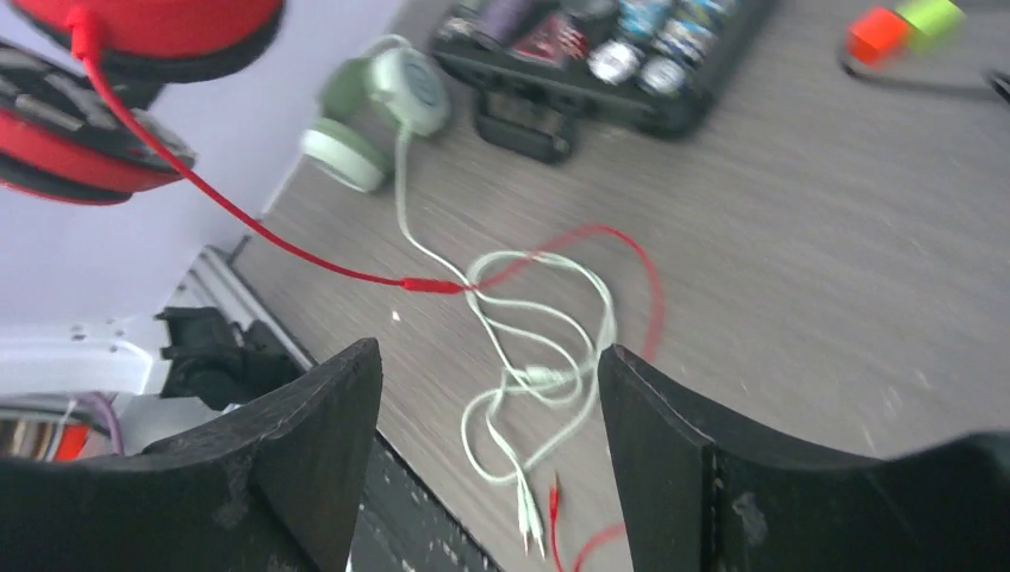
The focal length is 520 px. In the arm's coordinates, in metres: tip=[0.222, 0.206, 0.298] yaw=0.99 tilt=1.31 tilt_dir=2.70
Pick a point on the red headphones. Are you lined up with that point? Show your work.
Red headphones: at (75, 160)
Spot straight below the gripper: (677, 450)
Gap right in the picture ~ -0.126 m
Gap up in the picture ~ 0.070 m
Picture right, in the arm's axes = (cos(yaw), sin(yaw)) = (cos(0.99), sin(0.99)) = (0.549, 0.836)
Picture up, in the arm's axes = (-sin(yaw), cos(yaw)) = (-0.836, 0.549)
Move = gap right * picture right + gap up * picture up = -0.126 * (0.549, 0.836) + 0.070 * (-0.836, 0.549) = (-0.128, -0.067) m
New position = tip + move = (0.222, 0.206) + (-0.128, -0.067) = (0.094, 0.139) m
Length of the move = sqrt((-0.128)**2 + (-0.067)**2) = 0.144 m
Lined up (within 0.02 m)? 0.144 >= 0.02, so no
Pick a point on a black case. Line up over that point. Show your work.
Black case: at (566, 89)
Spot straight below the gripper: (677, 450)
Gap right in the picture ~ -0.045 m
Gap up in the picture ~ 0.320 m
Picture right, in the arm's axes = (cos(yaw), sin(yaw)) = (cos(0.99), sin(0.99)) = (0.549, 0.836)
Picture up, in the arm's axes = (-sin(yaw), cos(yaw)) = (-0.836, 0.549)
Move = gap right * picture right + gap up * picture up = -0.045 * (0.549, 0.836) + 0.320 * (-0.836, 0.549) = (-0.292, 0.138) m
New position = tip + move = (0.222, 0.206) + (-0.292, 0.138) = (-0.070, 0.344) m
Length of the move = sqrt((-0.292)**2 + 0.138**2) = 0.323 m
Lined up already (within 0.02 m)? 0.323 >= 0.02, so no
